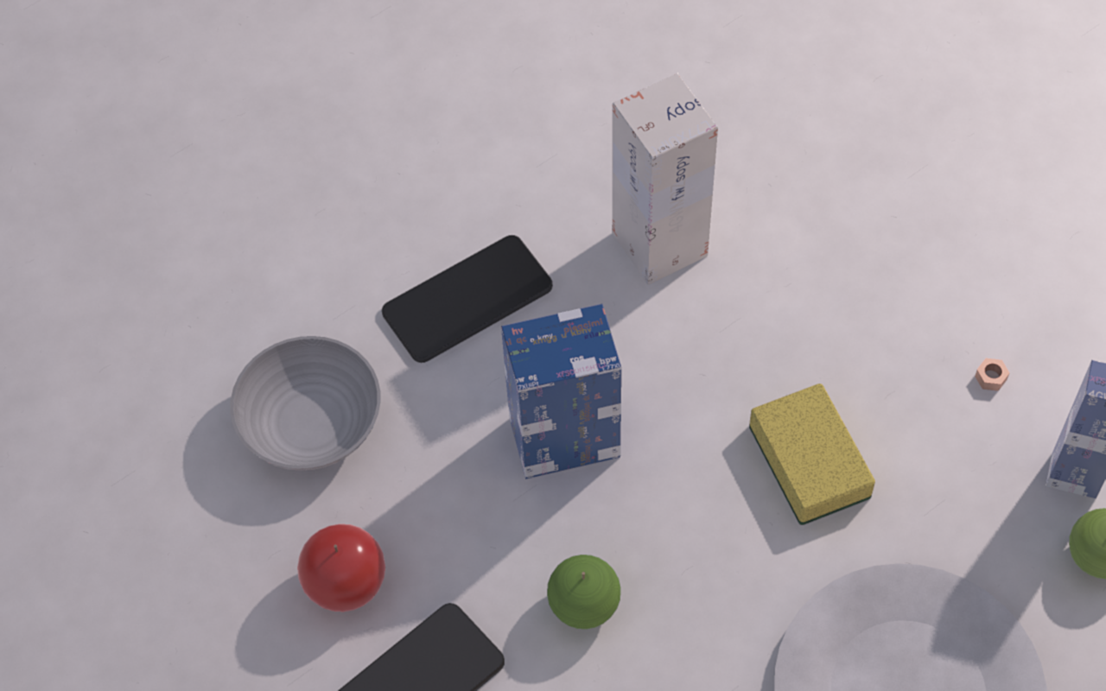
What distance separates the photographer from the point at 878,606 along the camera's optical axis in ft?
5.63

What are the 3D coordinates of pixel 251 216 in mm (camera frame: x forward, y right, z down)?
(1947, -295, -126)

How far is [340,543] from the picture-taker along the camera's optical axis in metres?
1.69

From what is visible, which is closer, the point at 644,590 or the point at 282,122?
the point at 644,590

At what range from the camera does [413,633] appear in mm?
1715

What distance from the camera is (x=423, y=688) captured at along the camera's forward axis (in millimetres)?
1690

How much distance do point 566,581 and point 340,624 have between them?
20.6 cm

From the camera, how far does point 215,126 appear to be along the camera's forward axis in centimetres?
200.3

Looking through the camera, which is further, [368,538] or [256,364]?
[256,364]

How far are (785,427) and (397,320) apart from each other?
1.240 ft

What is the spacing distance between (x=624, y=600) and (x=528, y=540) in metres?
0.10

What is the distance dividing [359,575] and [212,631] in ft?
0.49

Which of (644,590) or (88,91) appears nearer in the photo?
(644,590)

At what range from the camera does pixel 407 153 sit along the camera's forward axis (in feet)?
6.50

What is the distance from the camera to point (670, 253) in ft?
6.13

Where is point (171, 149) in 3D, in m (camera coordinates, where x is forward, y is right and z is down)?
(1.989, -0.381, -0.195)

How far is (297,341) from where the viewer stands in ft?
6.00
